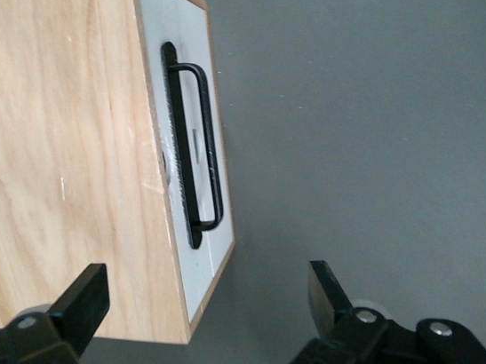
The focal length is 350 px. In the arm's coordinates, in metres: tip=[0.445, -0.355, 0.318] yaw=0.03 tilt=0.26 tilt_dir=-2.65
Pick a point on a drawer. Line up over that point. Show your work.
Drawer: at (195, 146)
Where the gripper would land: (278, 152)
Gap right in the picture ≈ -0.069 m
Gap up in the picture ≈ 0.032 m
Picture right, in the arm's axes = (cos(yaw), sin(yaw)) = (cos(0.03), sin(0.03)) = (1.000, 0.030)
Picture up, in the arm's axes = (-sin(yaw), cos(yaw)) = (-0.030, 1.000)
Move = gap right × picture right + gap up × picture up = -0.069 × (1.000, 0.030) + 0.032 × (-0.030, 1.000) = (-0.070, 0.030) m
Target = tip + move = (0.445, -0.355) + (-0.070, 0.030) = (0.375, -0.325) m
Length of the move = √((-0.070)² + 0.030²) = 0.076 m
Lined up to begin with (within 0.02 m)? 0.076 ≥ 0.02, so no
